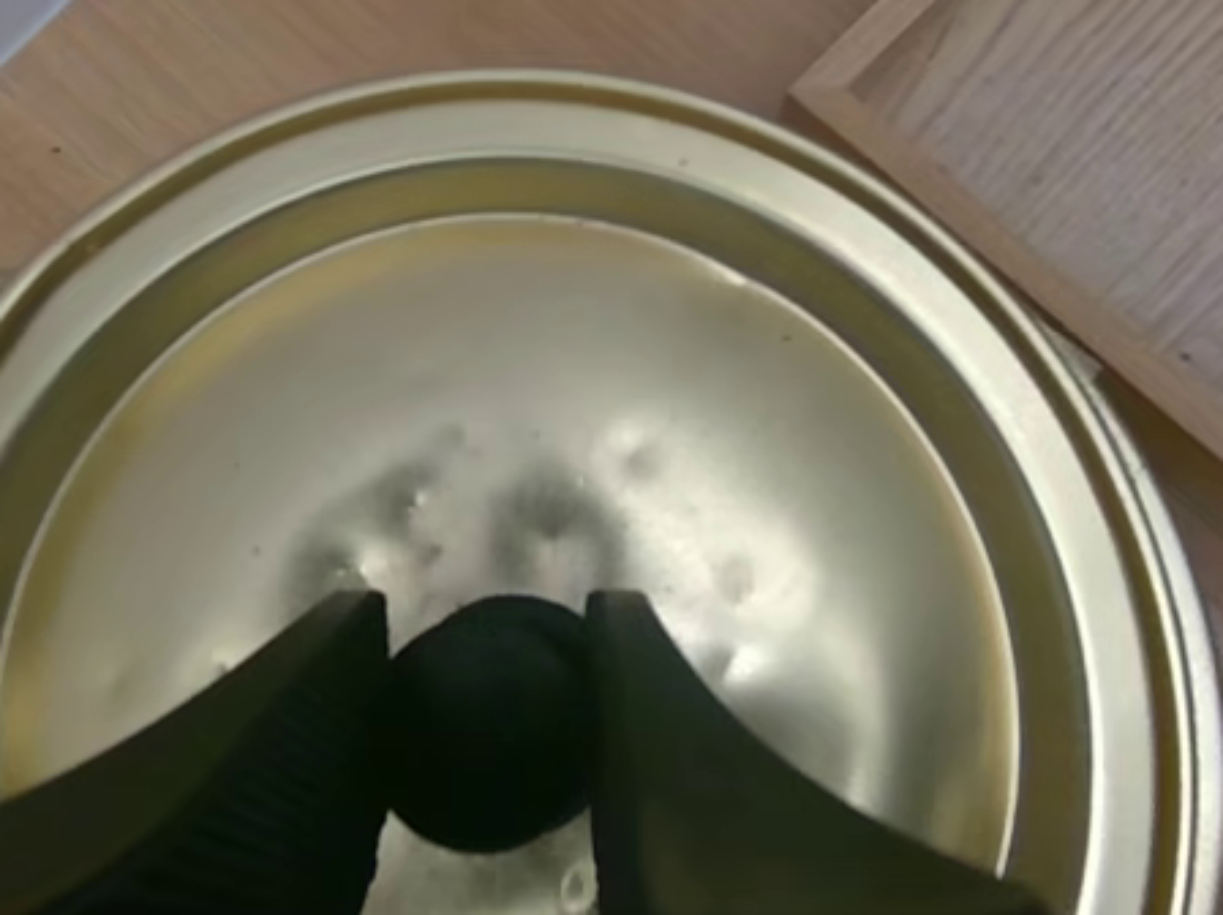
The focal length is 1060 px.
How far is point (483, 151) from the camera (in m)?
0.144
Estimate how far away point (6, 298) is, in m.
0.136
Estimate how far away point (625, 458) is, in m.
0.147
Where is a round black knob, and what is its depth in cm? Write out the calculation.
Position in the image: (491, 744)
Edge pixels: (490, 600), (490, 853)
Span in pixels = 853 - 600 = 253 px
Actual span: about 2.8 cm
Distance from the camera = focal length * actual span / span in pixels = 1060 * 2.8 / 253 = 11.7 cm
